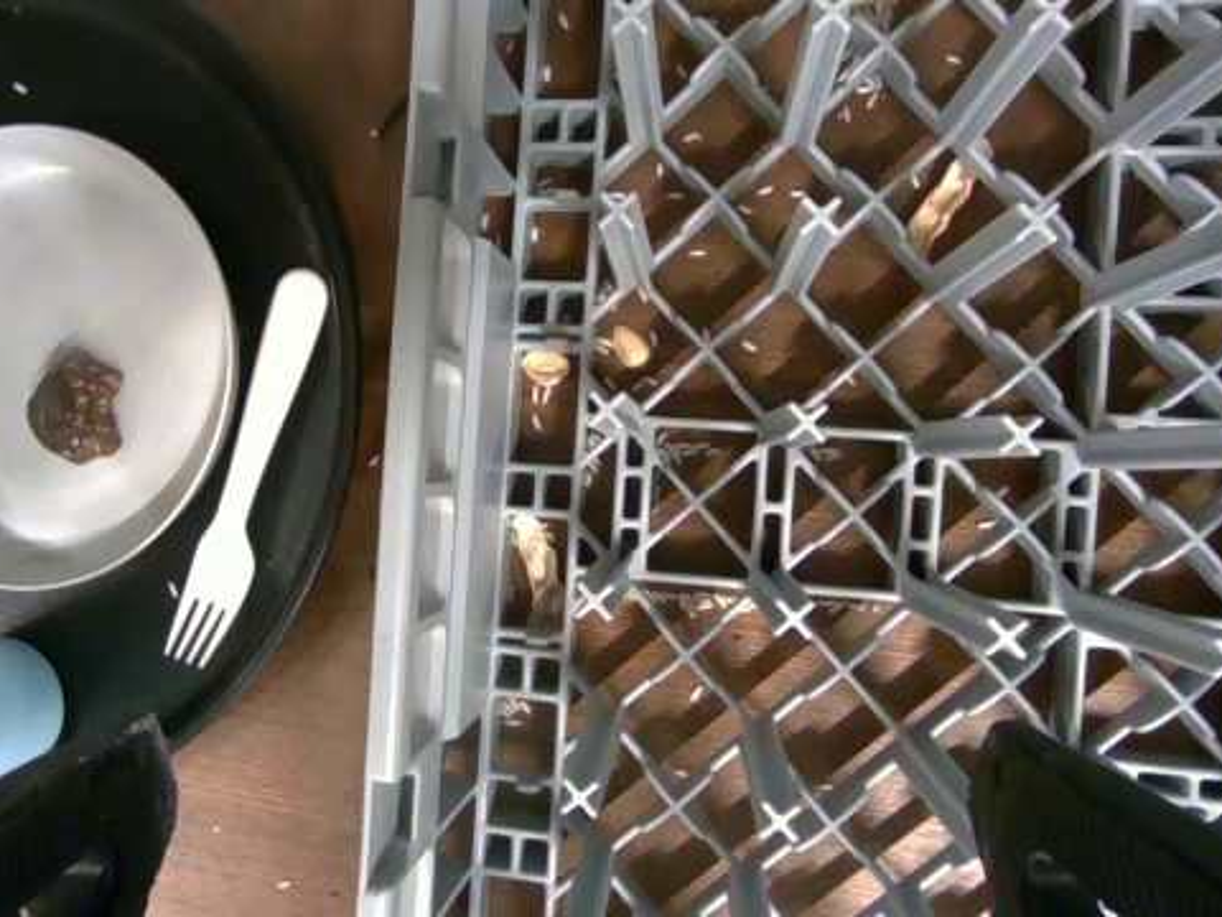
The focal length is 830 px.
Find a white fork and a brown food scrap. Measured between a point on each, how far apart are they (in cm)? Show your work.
White fork: at (225, 561), depth ≈ 32.8 cm
Brown food scrap: at (72, 403), depth ≈ 33.7 cm
Gap in the image plane ≈ 9.2 cm
Depth gap = 33.7 − 32.8 = 0.9 cm
Distance = √(gap in the image plane² + depth gap²) = √(9.2² + 0.9²) = 9.2 cm
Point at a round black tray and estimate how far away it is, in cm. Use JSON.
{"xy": [123, 67], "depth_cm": 34.6}
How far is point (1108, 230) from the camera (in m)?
0.276
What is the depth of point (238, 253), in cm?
33.5
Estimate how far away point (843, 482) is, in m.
0.292
